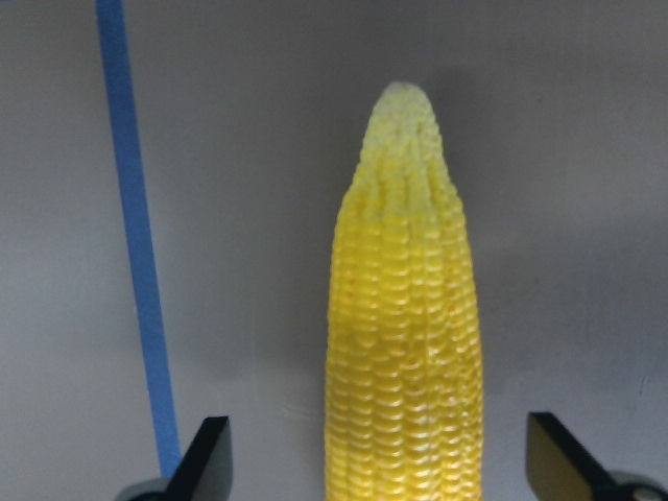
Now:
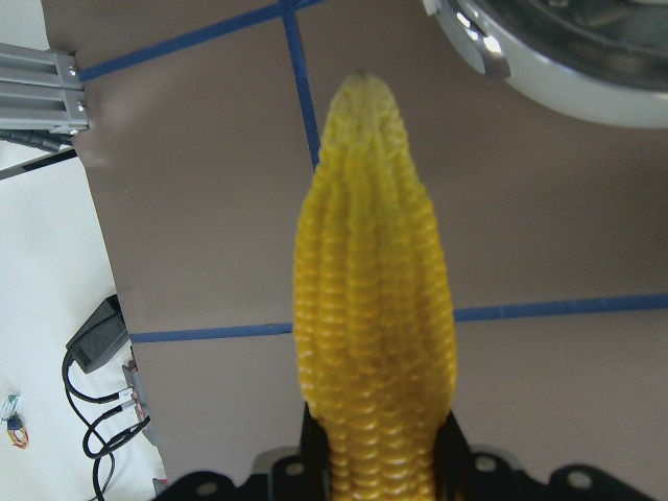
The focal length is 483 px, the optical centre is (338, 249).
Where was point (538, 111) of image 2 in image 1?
out of view
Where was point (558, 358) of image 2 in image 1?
[573, 52]
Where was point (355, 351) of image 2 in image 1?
moved
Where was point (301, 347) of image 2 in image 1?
moved
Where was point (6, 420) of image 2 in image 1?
out of view
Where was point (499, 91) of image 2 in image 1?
out of view
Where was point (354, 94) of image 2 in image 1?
moved
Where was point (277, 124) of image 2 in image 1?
out of view
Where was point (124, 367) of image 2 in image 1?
out of view
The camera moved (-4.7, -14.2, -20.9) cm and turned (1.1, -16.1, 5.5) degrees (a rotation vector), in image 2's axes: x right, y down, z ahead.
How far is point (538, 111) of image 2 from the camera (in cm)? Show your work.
In image 1: out of view, so can't triangulate
Depth ≈ 30.6 cm
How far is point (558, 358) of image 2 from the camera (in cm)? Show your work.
In image 1: (573, 52)
Lens distortion: small
Corrected for the turn = (573, 52) rotated by (-1.1, 16.1, -5.5) degrees = (744, -9)
Parallax in y = -9 - 358 = -367 px
Pixels from centre = -9 - 249 = -258 px
Depth = (focal length * move down - pixels from centre * move ahead) / parallax = (483 * (-14.2) - (-258) * (-20.9)) / (-367) = (-6858.6 - 5392.2) / (-367) = -12250.8 / (-367) = 33.4 cm
